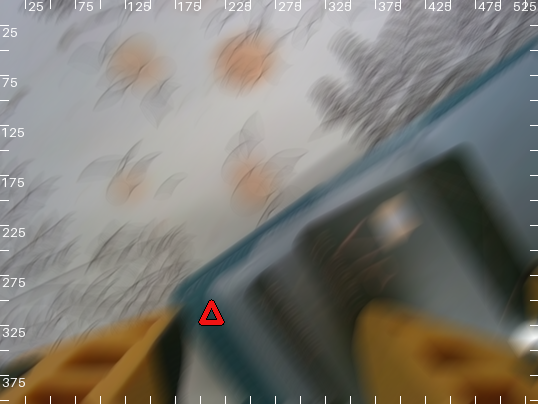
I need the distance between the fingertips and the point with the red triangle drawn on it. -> Measured from the fingertips, the point with the red triangle drawn on it is 0.8in away.
